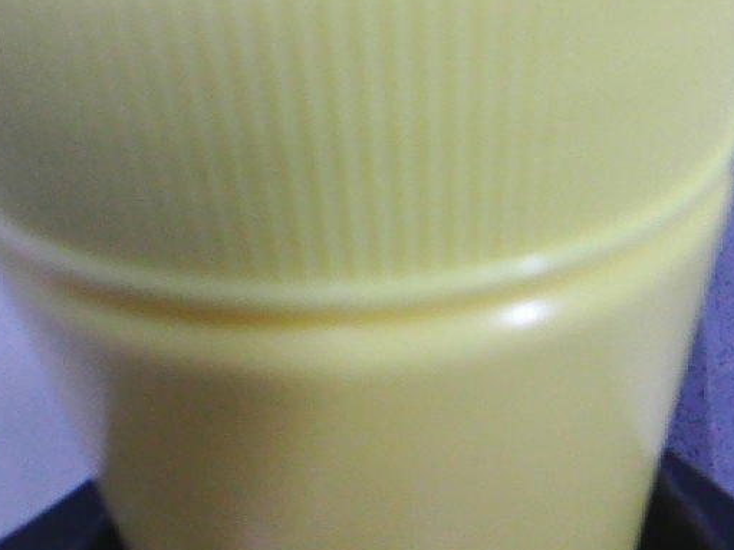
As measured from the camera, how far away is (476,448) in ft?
0.151

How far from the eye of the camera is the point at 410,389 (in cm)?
4.1

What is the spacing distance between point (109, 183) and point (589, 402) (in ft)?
0.118

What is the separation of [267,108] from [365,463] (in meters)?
0.021

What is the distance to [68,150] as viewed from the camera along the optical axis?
4.0cm

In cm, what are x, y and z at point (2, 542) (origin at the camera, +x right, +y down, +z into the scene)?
(-3.2, 2.3, 6.4)

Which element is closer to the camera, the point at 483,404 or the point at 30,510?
the point at 483,404

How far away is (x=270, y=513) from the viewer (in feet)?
0.161

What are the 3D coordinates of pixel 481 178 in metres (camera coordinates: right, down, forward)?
(0.007, -0.006, 0.041)

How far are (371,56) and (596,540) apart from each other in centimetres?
4.6

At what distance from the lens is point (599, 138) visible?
43 mm

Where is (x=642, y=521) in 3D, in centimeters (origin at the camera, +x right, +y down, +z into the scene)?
(2.5, 2.2, 6.4)

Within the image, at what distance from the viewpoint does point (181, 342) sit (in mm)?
42

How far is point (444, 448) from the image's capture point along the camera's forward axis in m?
0.043

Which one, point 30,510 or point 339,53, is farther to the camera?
point 30,510

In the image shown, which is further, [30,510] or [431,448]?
[30,510]

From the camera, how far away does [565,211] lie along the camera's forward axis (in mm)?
47

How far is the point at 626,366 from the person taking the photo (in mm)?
53
